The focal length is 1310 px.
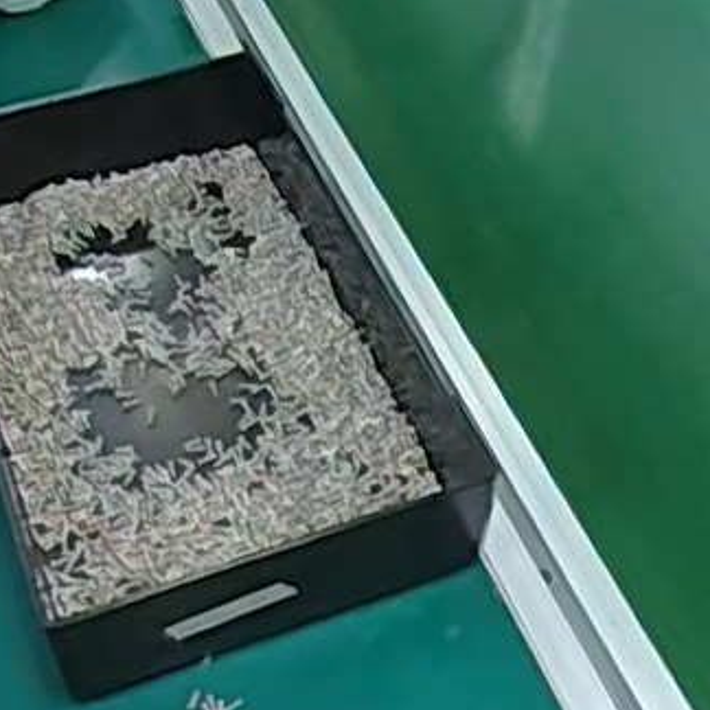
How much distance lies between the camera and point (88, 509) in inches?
19.13

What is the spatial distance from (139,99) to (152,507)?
0.199 meters

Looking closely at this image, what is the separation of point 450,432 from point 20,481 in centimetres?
16.6

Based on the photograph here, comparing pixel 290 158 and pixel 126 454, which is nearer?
pixel 126 454

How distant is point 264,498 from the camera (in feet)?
1.619

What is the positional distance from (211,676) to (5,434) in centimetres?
13.1

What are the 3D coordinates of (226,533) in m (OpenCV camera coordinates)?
(-0.048, 0.066, 0.484)

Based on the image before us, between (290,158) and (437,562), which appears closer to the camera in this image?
(437,562)

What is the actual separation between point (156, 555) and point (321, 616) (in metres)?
0.065

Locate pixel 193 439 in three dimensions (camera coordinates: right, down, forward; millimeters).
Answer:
(-63, 33, 508)

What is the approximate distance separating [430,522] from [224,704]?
0.309 feet

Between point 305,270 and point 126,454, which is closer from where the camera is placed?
point 126,454

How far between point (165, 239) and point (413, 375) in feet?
0.441

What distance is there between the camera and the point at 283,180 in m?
0.608

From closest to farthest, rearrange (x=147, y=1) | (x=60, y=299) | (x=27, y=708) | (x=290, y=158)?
1. (x=27, y=708)
2. (x=60, y=299)
3. (x=290, y=158)
4. (x=147, y=1)

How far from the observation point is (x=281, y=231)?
585 mm

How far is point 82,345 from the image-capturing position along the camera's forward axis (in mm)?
539

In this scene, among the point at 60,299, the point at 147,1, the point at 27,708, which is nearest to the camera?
the point at 27,708

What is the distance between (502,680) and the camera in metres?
0.456

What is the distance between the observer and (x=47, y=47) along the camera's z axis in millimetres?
704

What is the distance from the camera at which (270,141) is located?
61.5 cm

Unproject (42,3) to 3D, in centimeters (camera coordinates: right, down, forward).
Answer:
(-16.7, -18.8, 70.7)

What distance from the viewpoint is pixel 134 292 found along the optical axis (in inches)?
21.97
